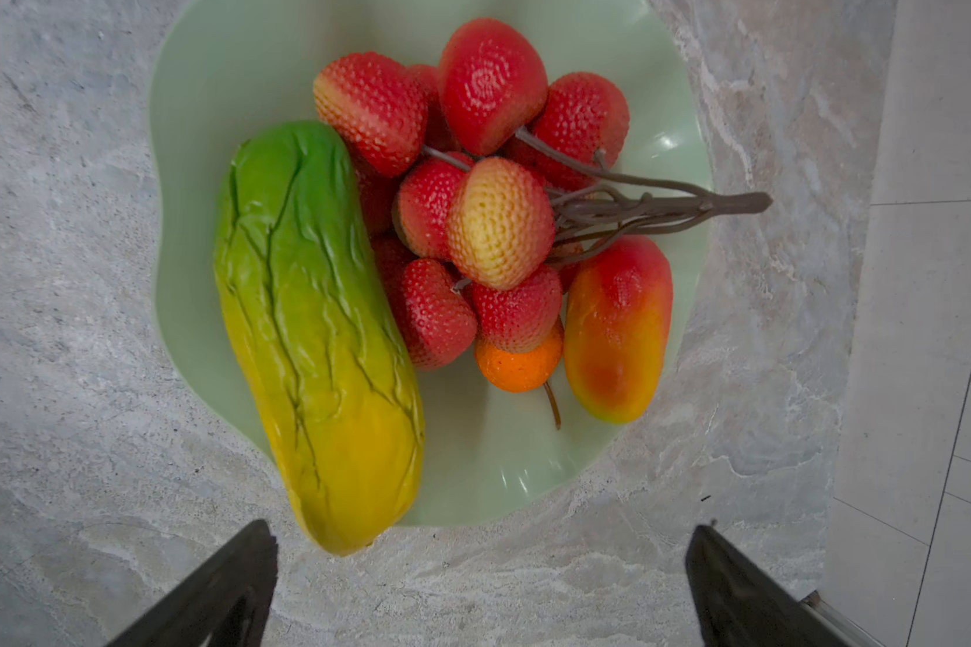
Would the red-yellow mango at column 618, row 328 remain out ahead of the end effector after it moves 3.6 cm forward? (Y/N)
Y
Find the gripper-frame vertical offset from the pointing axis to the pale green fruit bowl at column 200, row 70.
9.8 cm up
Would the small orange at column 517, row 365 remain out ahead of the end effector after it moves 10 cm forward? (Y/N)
N
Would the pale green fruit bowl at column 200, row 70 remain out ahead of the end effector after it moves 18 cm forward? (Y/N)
N
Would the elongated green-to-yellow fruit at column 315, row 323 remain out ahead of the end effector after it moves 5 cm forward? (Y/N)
N
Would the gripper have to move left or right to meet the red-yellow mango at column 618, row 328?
right
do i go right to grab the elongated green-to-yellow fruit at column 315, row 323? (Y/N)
N
